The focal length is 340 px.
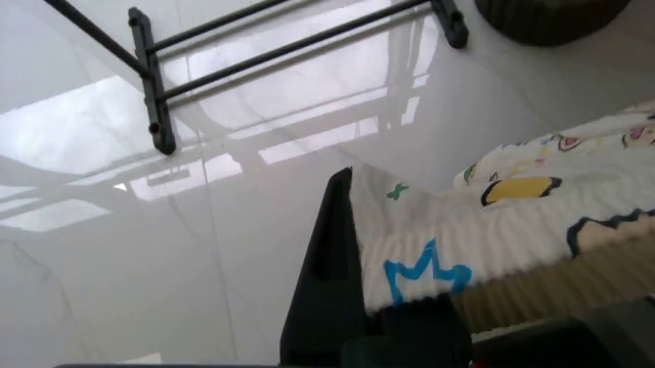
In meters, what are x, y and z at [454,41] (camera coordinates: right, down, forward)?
(0.293, -0.313, 0.734)

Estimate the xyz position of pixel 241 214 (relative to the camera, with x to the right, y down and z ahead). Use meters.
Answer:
(-0.177, 0.069, 0.724)

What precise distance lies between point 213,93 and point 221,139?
0.12m

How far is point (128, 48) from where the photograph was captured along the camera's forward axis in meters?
0.86

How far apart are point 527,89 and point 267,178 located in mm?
593

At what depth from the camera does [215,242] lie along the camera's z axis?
71.6 centimetres

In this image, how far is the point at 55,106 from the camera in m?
0.85

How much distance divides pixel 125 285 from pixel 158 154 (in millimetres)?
300

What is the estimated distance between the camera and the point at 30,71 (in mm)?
883

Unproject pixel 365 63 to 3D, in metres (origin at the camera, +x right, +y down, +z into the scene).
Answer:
(0.100, -0.274, 0.767)

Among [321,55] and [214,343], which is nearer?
[214,343]

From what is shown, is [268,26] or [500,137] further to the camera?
[268,26]

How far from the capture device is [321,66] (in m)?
0.78

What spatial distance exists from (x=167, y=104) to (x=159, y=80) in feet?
0.21

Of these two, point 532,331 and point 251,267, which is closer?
point 532,331

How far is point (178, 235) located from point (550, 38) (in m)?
0.89

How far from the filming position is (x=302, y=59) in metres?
0.79

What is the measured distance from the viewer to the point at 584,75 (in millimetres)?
699

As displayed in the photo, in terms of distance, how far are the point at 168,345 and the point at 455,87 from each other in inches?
32.14

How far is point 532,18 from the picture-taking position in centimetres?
63.6

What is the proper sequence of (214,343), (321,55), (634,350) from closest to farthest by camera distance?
1. (634,350)
2. (214,343)
3. (321,55)

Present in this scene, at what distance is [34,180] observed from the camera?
0.81m

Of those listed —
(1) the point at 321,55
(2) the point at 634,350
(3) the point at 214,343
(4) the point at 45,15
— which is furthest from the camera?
(4) the point at 45,15
